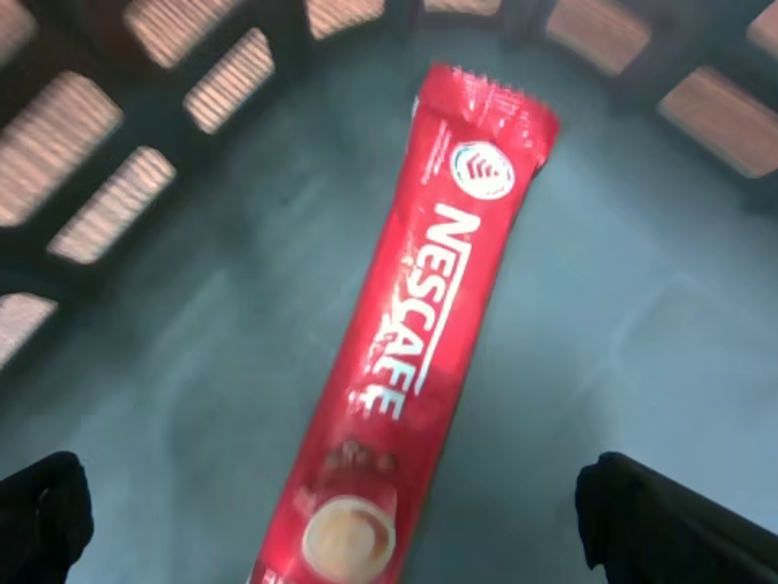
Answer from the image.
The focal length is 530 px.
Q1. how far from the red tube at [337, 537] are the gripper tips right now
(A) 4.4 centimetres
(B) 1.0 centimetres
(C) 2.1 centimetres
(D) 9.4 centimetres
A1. C

